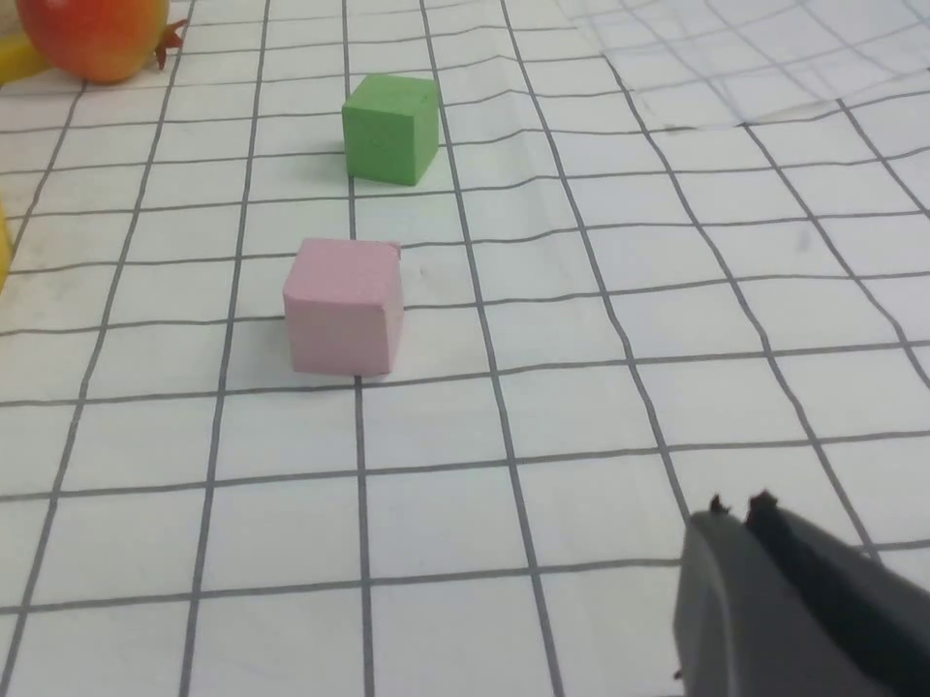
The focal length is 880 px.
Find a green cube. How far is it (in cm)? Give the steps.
Pixel: (392, 103)
Opposite edges: (390, 75), (390, 182)
Size in the image = 182 - 75 = 107 px
Actual size ≈ 4.6 cm
Depth = focal length · actual size / size in the image = 880 · 4.6 / 107 = 37.8 cm
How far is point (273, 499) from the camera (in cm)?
27.1
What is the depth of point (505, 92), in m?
0.455
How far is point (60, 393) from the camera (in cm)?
31.1
